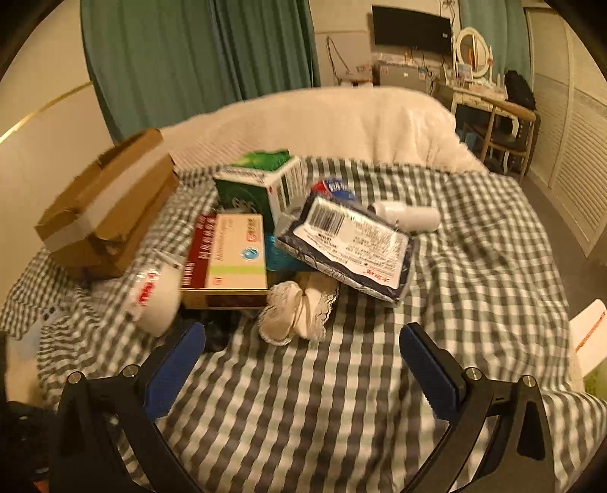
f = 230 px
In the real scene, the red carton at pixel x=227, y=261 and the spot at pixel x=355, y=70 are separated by 2.185 metres, point to point.
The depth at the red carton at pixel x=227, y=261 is 0.196 metres.
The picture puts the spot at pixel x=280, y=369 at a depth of 0.184 metres.
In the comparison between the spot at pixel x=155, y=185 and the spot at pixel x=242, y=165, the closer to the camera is the spot at pixel x=242, y=165.
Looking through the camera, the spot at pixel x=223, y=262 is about 0.194 metres away.
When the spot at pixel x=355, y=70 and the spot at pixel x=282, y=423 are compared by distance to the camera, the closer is the spot at pixel x=282, y=423.
